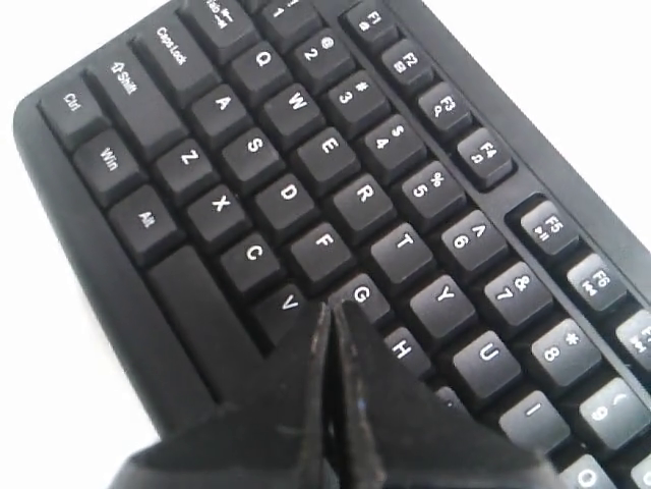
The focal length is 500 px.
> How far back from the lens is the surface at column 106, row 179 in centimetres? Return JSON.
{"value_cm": 16.1}
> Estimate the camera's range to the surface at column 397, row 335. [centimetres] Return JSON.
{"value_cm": 14.2}
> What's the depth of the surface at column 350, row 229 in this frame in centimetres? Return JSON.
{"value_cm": 15.0}
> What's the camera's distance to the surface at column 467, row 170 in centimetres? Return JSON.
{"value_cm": 15.2}
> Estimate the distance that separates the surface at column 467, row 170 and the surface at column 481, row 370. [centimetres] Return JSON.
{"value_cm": 5.8}
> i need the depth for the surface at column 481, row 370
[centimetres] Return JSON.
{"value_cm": 13.8}
